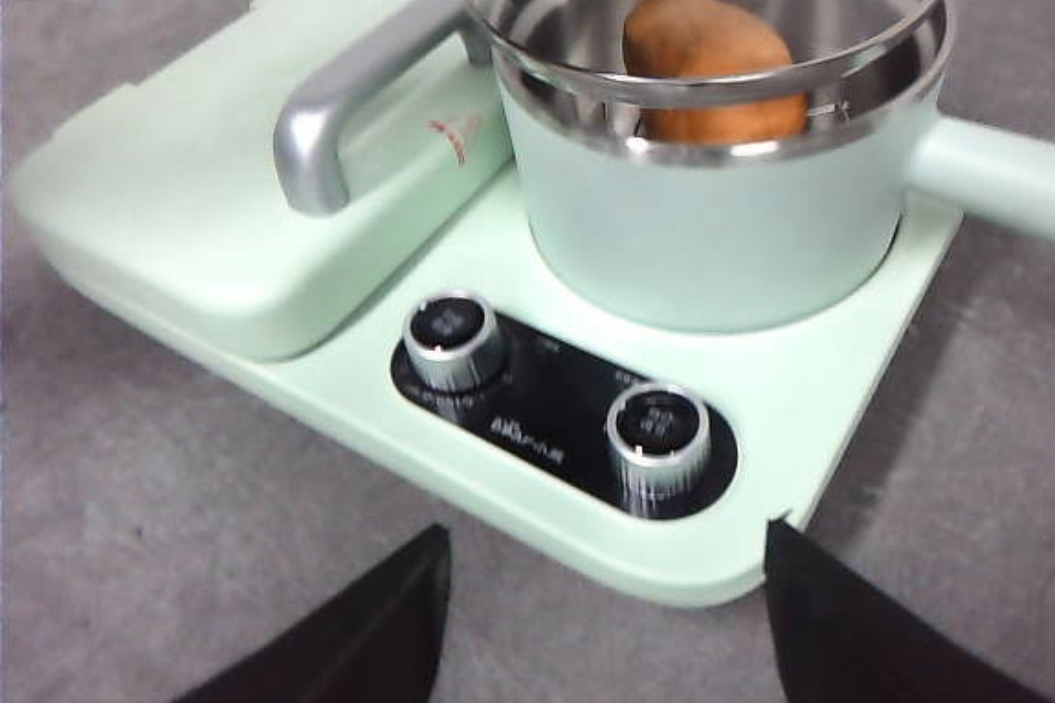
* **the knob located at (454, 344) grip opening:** 3.3cm
